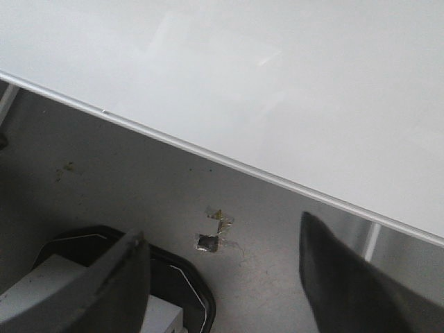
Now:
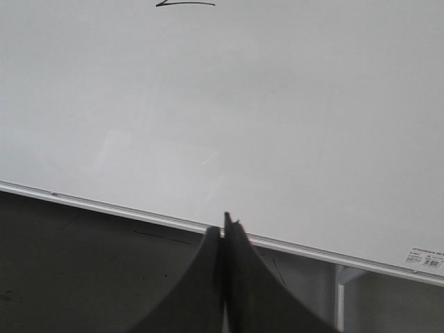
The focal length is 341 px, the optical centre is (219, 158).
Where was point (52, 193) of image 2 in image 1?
[104, 111]
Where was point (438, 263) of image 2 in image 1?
out of view
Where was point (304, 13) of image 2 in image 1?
out of view
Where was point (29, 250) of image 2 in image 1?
[87, 128]
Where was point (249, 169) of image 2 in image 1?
[319, 127]
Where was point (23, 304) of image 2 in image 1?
[83, 176]
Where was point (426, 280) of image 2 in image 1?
out of view
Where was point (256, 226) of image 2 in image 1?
[313, 181]
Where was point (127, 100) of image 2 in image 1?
[185, 28]
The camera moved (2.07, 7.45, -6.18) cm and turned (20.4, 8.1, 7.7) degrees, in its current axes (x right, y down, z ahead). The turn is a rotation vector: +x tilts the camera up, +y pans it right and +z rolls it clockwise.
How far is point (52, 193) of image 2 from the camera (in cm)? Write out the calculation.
Same point in image 1: (104, 111)
Lens distortion: small
Corrected for the turn = (104, 111) rotated by (-20.4, -8.1, -7.7) degrees = (46, 256)
Parallax in y = 256 - 193 = 63 px
Pixels from centre = 256 - 158 = 98 px
Depth = (focal length * move down - pixels from centre * move ahead) / parallax = (341 * 7.45 - 98 * (-6.18)) / 63 = (2540.45 - (-605.64)) / 63 = 3146.09 / 63 = 49.9 cm
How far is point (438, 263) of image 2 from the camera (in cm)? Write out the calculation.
Same point in image 1: out of view, so can't triangulate
Depth ≈ 45.2 cm
